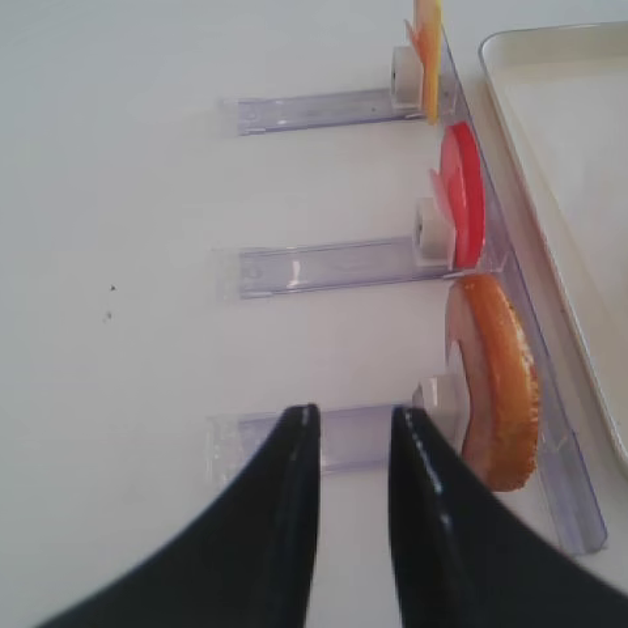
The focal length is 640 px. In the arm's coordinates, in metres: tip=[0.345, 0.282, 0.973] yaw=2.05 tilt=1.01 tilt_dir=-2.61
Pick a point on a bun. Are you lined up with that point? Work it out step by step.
Bun: at (482, 319)
Where the gripper would land if lowered vertically: (383, 610)
Gap right in the image ≈ 0.041 m
Gap up in the image ≈ 0.079 m
Image right, in the arm's axes = (cos(yaw), sin(yaw)) = (cos(2.05), sin(2.05)) = (-0.461, 0.887)
Image up, in the arm's axes = (-sin(yaw), cos(yaw)) = (-0.887, -0.461)
Move = gap right × image right + gap up × image up = 0.041 × (-0.461, 0.887) + 0.079 × (-0.887, -0.461) = (-0.089, 0.000) m
Goal = tip + move = (0.345, 0.282) + (-0.089, 0.000) = (0.256, 0.282) m
Distance to move = √((-0.089)² + 0.000²) = 0.089 m
Lined up (within 0.02 m)? 0.089 ≥ 0.02, so no
